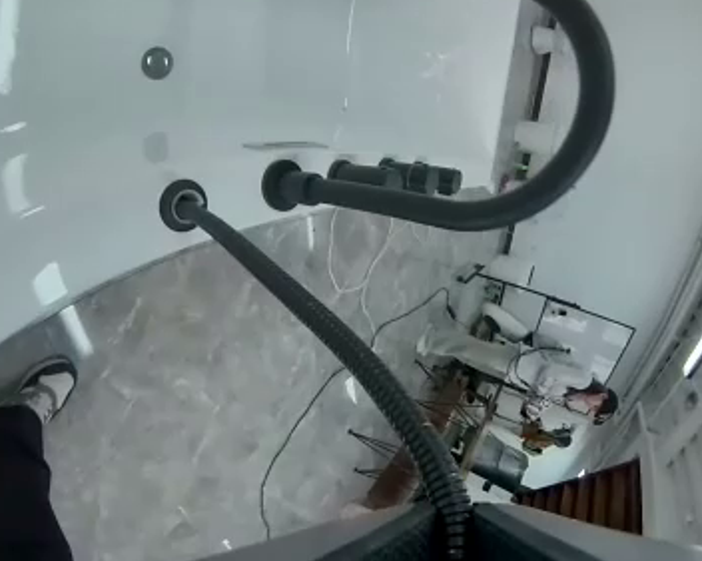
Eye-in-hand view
Which has the lower depth value, pixel (x=463, y=348) or pixel (x=533, y=166)? Pixel (x=463, y=348)
Depth of pixel (x=681, y=124) from the viewer in m? 1.95 m
I'm trying to tell which is farther from the camera, pixel (x=300, y=524) or pixel (x=661, y=126). Pixel (x=661, y=126)
So how far away from us is pixel (x=581, y=452) in this picture in m? 3.22 m
Depth estimate for pixel (x=611, y=346), please. Measure in m. 1.94 m
Quick check: how far is pixel (x=533, y=166) from pixel (x=463, y=348) in m? 2.62 m
Distance from pixel (x=581, y=452) to pixel (x=681, y=124) in m? 4.76 m
